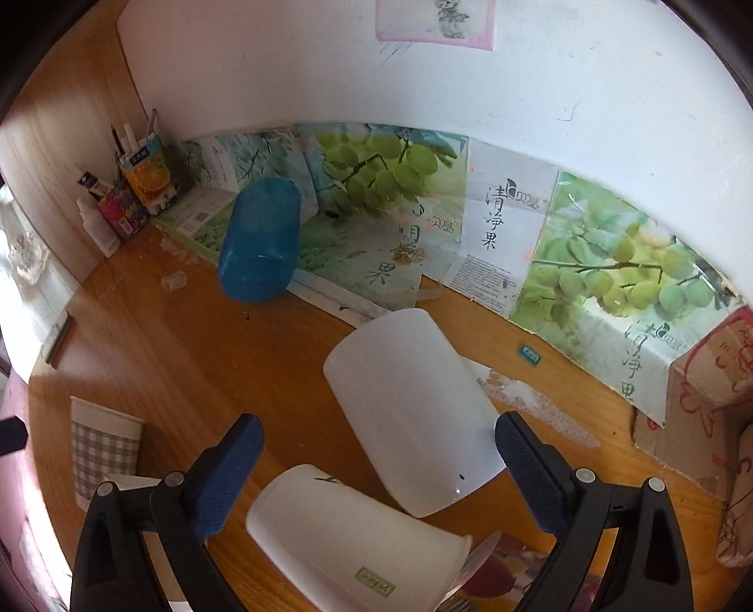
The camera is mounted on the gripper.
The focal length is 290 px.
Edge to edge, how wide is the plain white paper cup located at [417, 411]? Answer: 6.2 cm
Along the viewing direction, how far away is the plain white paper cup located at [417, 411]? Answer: 12.0 cm
